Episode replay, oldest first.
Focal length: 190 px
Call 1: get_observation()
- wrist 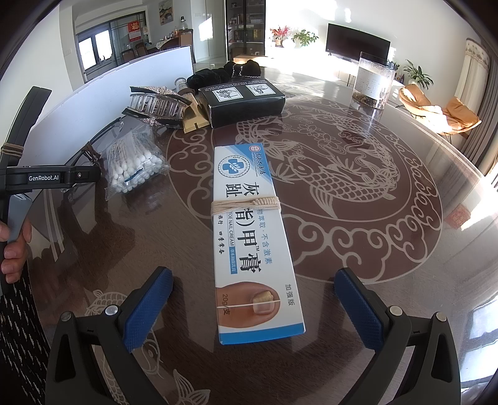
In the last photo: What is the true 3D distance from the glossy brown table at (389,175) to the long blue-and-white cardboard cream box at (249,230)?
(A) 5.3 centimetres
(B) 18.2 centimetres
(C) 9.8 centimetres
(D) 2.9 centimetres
(B)
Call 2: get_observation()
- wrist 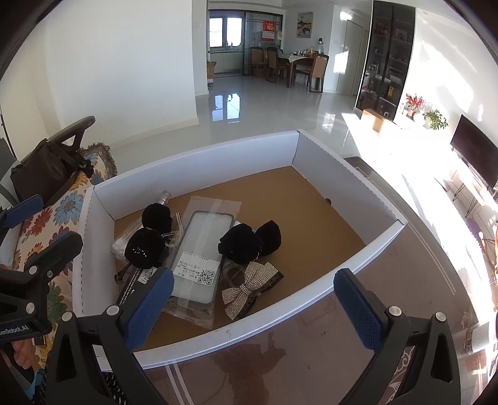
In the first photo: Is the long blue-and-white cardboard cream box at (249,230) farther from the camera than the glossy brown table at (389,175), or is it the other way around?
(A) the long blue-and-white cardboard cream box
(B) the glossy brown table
(B)
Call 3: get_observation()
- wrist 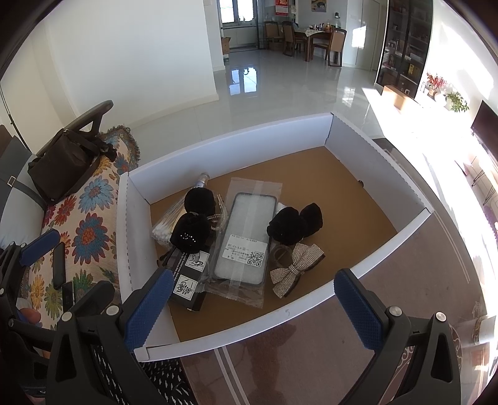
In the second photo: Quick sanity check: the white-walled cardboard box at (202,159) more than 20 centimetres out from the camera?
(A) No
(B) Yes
(B)
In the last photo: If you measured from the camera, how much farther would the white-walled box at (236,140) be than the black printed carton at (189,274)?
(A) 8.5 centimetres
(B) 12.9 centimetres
(A)
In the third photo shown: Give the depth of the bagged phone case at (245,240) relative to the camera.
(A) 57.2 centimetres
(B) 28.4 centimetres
(B)
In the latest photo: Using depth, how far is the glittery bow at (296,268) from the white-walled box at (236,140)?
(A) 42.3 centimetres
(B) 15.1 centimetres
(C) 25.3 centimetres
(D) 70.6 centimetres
(C)
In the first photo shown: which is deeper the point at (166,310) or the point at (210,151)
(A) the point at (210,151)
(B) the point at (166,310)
(A)
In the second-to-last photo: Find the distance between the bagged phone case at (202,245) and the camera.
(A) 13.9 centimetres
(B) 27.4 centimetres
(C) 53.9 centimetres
(B)
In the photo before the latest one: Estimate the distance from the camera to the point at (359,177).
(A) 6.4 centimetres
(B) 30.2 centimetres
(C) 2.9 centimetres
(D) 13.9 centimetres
(B)
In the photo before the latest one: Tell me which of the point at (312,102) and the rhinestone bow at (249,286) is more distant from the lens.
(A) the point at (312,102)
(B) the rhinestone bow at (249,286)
(A)
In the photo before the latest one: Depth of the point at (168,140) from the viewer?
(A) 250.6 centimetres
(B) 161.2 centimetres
(B)
